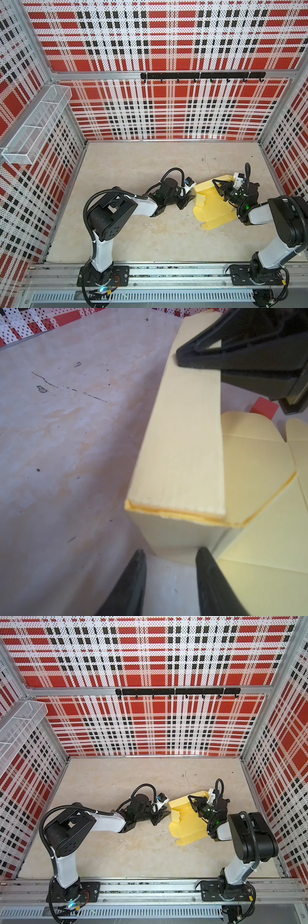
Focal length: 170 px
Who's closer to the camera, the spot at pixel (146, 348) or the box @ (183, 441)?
the box @ (183, 441)
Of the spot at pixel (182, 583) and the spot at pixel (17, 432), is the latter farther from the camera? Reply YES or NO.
YES
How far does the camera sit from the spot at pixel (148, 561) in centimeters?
14.6 cm
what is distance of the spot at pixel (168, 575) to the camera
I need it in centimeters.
14.0 cm
